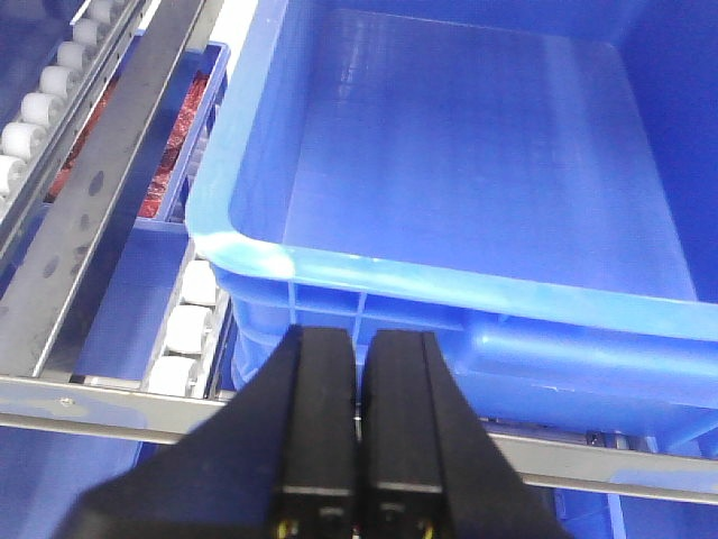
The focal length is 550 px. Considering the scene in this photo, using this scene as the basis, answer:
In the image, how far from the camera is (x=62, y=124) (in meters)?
0.467

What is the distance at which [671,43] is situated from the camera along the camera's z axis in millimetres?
455

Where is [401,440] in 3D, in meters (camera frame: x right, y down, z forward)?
(0.008, 0.030, 0.084)

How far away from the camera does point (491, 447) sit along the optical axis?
0.083 metres

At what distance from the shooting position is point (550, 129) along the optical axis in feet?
1.549

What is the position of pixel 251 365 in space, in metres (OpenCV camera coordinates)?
(-0.050, 0.064, 0.291)

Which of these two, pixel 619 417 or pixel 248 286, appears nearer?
pixel 248 286

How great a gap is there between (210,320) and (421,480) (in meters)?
0.309

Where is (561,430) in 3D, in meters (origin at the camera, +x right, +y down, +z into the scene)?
(0.123, 0.107, 0.319)

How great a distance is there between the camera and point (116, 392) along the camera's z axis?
0.309 m

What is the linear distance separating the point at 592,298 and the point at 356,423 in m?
0.137

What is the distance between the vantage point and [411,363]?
10.6 centimetres

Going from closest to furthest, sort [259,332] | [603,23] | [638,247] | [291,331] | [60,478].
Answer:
[291,331]
[259,332]
[638,247]
[603,23]
[60,478]

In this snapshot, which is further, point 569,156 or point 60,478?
point 60,478

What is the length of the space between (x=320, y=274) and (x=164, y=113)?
31.3cm

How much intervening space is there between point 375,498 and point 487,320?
0.455 feet

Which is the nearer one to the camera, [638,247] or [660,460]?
[660,460]

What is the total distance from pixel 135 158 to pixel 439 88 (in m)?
0.263

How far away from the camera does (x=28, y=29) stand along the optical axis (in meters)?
0.462

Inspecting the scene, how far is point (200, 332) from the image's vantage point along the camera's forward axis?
357 mm

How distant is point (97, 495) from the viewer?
0.215 ft

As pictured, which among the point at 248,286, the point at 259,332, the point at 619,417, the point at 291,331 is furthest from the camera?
the point at 619,417

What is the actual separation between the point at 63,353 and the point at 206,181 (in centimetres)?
18.3
